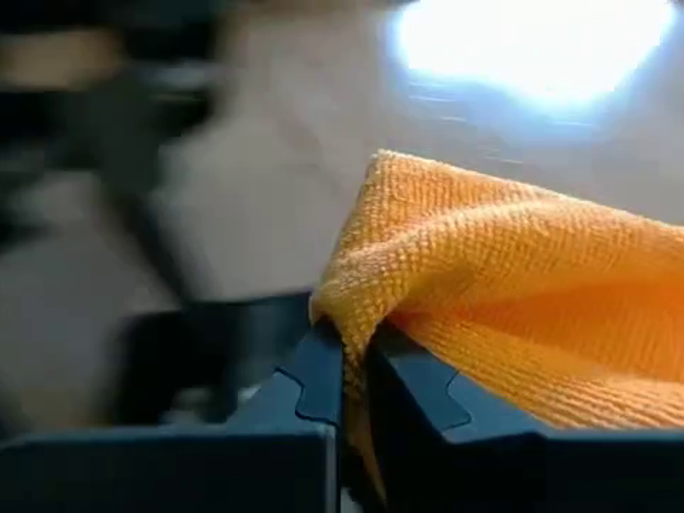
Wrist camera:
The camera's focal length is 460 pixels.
Please report the distance between the lens and the spot at pixel column 646, row 96. Use millimeters. Roughly is fine. -> 267
How much distance lies between the spot at pixel column 646, row 96 and the spot at pixel column 597, row 151, point to point (millimeters)? Roughly is fine. -> 76
How far away does the spot at pixel column 442, row 97 sit from the point where this was shot (millimeters)? Roughly is fine. -> 268
Verify: the spot at pixel column 597, row 151 has smaller depth from the camera than the spot at pixel column 399, row 193. Return a boolean. -> false
How far is the spot at pixel column 631, row 33 from where the picture was taken (millimeters)? Roughly is fine. -> 333
